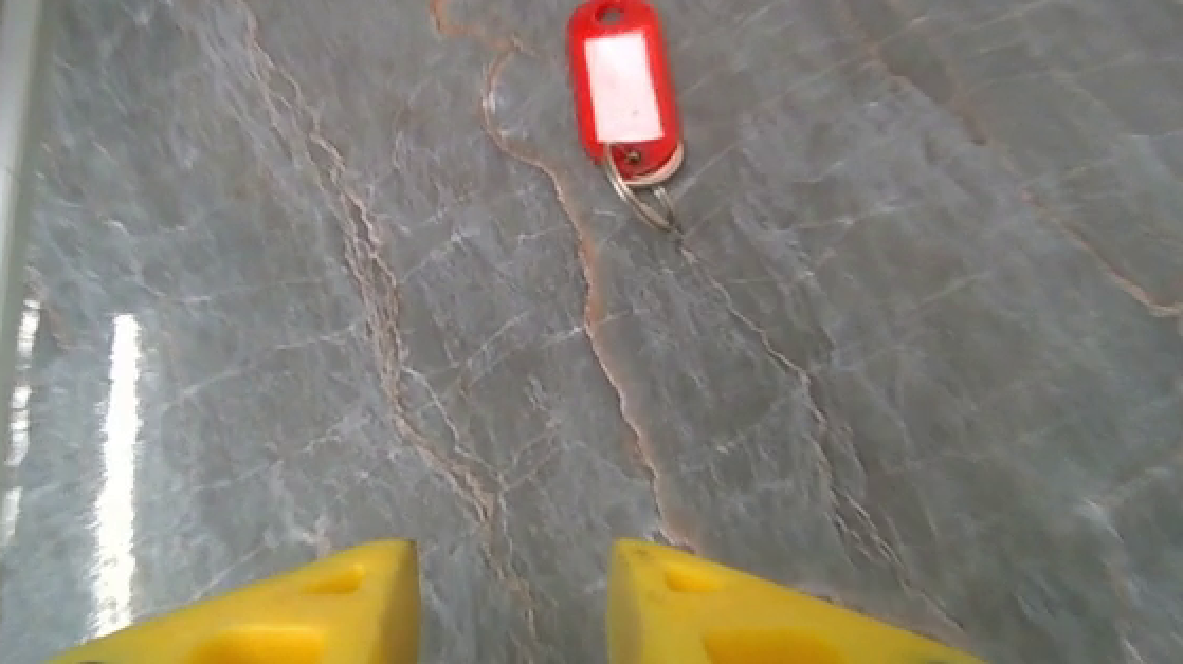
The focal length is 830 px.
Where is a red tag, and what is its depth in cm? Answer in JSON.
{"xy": [625, 100], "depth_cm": 18.3}
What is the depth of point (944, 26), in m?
0.21
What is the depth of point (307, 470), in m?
0.15
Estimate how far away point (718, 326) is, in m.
0.17
